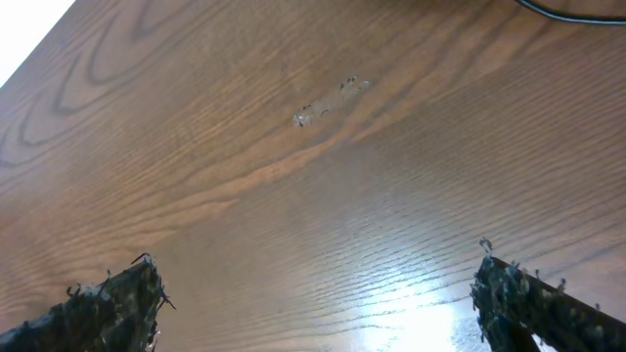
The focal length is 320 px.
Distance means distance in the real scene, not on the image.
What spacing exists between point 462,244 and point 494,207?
4.1 centimetres

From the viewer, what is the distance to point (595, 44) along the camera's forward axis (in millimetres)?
222

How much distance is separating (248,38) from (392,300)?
0.300 metres

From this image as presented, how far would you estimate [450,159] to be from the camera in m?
0.267

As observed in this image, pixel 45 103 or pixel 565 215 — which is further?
pixel 45 103

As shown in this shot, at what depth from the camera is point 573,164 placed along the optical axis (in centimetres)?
23.4

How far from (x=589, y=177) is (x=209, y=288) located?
0.388 m

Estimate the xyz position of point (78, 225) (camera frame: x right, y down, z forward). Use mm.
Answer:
(-351, 77, 477)

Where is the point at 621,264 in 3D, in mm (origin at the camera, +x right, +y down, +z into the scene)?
(227, 65, 229)

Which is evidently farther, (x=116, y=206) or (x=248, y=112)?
(x=116, y=206)

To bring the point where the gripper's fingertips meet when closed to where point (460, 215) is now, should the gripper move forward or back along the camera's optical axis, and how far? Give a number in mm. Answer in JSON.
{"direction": "forward", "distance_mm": 173}

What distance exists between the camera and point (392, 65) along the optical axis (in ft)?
0.911

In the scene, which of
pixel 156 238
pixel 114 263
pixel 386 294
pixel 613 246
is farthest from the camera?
pixel 114 263

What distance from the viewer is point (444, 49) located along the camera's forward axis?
0.853ft

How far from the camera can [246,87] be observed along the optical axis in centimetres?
33.8

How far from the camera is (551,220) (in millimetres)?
243

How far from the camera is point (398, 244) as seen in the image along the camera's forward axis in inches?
11.45

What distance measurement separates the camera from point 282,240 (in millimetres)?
339

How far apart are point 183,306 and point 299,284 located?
176 mm

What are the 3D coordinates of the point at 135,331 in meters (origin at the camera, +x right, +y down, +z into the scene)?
(-0.047, 0.042, 0.085)

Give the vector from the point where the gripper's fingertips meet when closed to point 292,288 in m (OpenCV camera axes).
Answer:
(-0.018, 0.088, 0.245)

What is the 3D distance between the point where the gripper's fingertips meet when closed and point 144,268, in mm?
48

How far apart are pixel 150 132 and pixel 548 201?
424 millimetres

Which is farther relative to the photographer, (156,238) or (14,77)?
(14,77)

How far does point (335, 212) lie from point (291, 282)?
0.093 metres

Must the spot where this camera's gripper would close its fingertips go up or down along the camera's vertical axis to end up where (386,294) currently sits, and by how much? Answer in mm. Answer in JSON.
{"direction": "down", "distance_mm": 79}

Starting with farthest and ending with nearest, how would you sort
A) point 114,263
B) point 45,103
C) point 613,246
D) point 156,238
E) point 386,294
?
point 45,103 > point 114,263 > point 156,238 > point 386,294 > point 613,246
